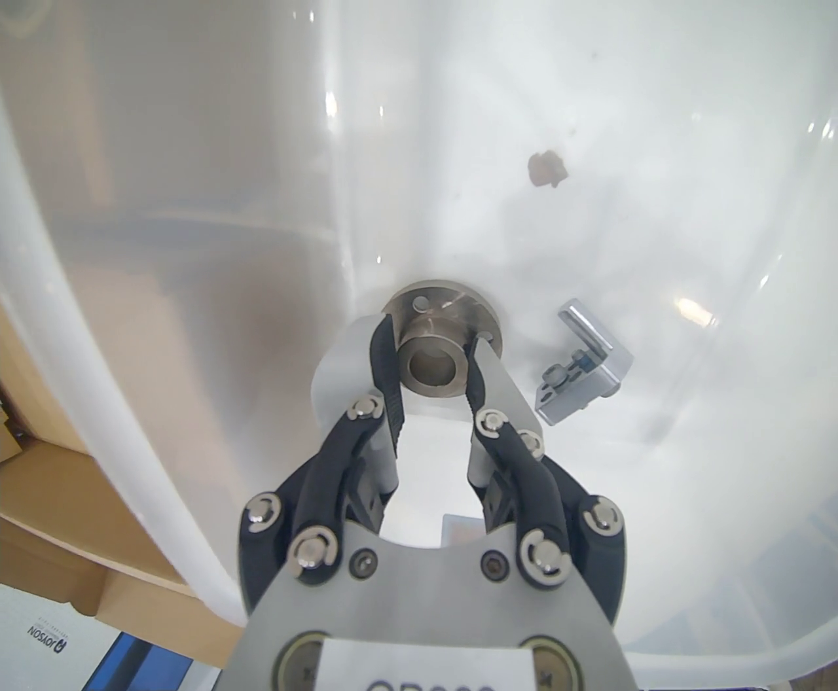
**I'd like to know the width of the small brown scrap. A rough figure will do. Tell me briefly.**
Close to 12 mm.

**If you stretched a string from the flanged metal bushing at (452, 305) straight to the small brown scrap at (545, 169), how long would it be? A rough figure will do. Tell me briefly.**
Looks like 57 mm.

